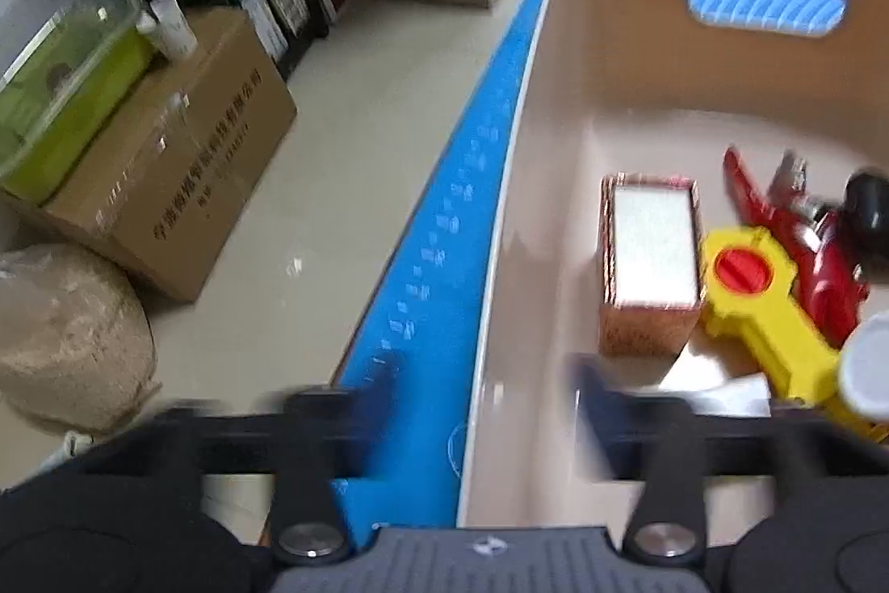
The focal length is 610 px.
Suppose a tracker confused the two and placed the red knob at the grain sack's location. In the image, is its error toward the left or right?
Left
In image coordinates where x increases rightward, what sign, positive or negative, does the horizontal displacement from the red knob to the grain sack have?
Negative
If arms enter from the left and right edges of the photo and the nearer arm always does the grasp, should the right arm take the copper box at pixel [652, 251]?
Yes
